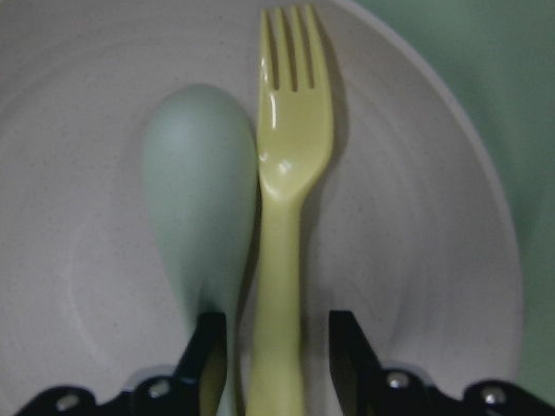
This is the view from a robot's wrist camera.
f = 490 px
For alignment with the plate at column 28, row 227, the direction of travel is left.
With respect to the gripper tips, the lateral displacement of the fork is 0.004 m to the right.
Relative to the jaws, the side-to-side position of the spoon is 0.024 m to the left.
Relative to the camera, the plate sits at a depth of 0.162 m.
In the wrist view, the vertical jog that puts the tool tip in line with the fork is 0.067 m up.
